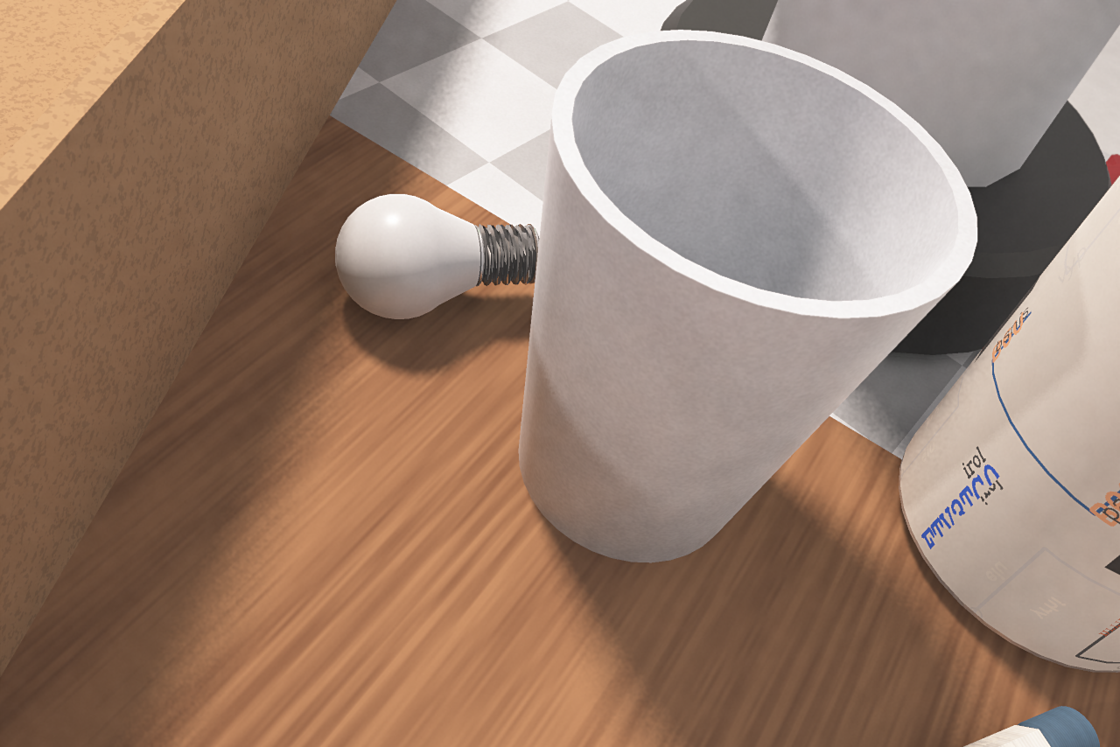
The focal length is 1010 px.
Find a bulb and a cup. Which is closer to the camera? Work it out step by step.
Bulb: at (425, 255), depth ≈ 20.8 cm
Cup: at (686, 345), depth ≈ 14.0 cm
Compare the depths: 14.0 < 20.8
Closer to the camera: cup
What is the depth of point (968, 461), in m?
0.194
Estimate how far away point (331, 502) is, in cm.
19.2
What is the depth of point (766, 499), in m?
0.215
